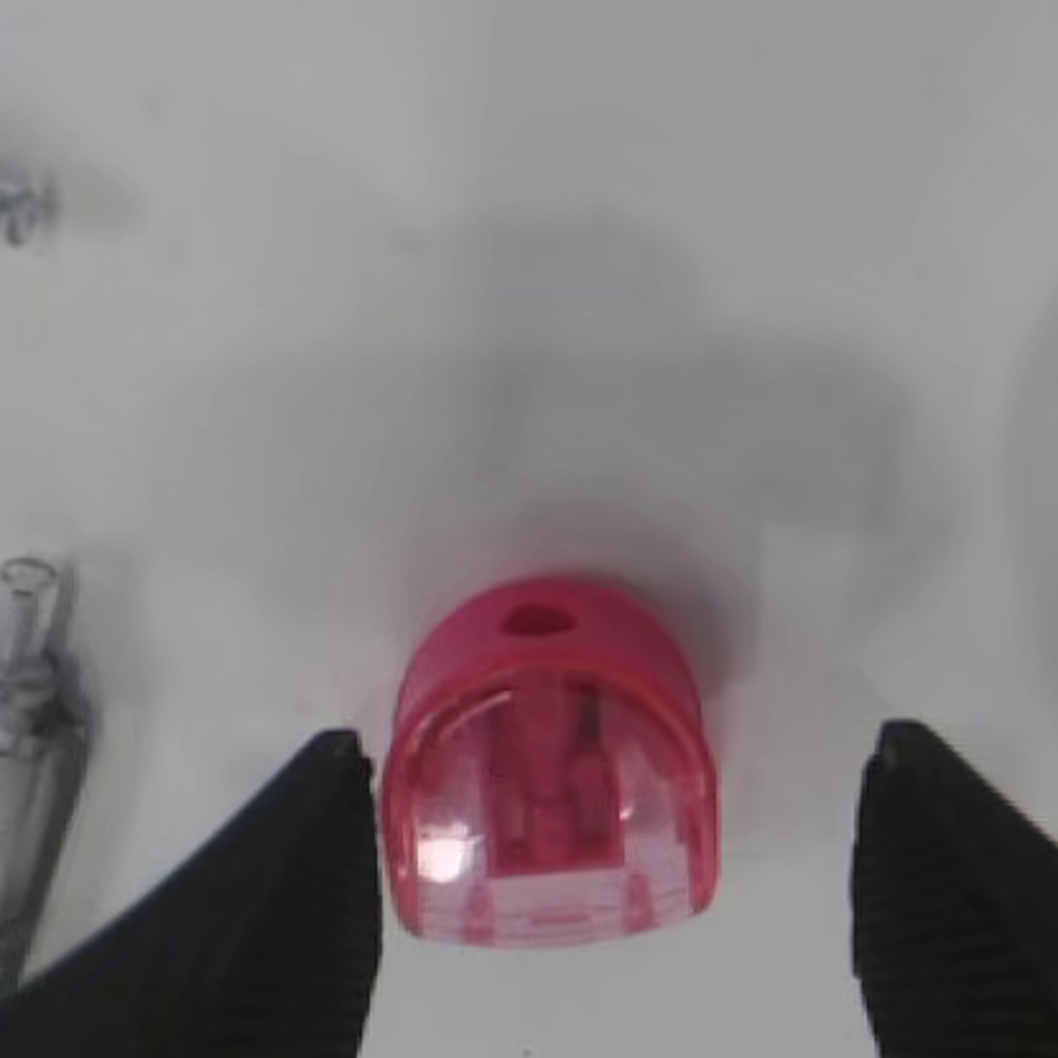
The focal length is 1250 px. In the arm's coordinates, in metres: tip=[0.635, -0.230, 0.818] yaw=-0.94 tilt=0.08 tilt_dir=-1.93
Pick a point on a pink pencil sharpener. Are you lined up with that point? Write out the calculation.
Pink pencil sharpener: at (549, 763)
Going straight down, the gripper lands at: (607, 701)
Gap right in the picture ≈ -0.007 m
Gap up in the picture ≈ -0.007 m
Picture right, in the arm's axes = (cos(yaw), sin(yaw)) = (cos(-0.94), sin(-0.94)) = (0.590, -0.808)
Picture up, in the arm's axes = (-sin(yaw), cos(yaw)) = (0.808, 0.590)
Move = gap right × picture right + gap up × picture up = -0.007 × (0.590, -0.808) + (-0.007) × (0.808, 0.590) = (-0.010, 0.002) m
Target = tip + move = (0.635, -0.230) + (-0.010, 0.002) = (0.625, -0.228) m
Length of the move = √((-0.010)² + 0.002²) = 0.010 m
Lined up (within 0.02 m)? 0.010 < 0.02, so yes
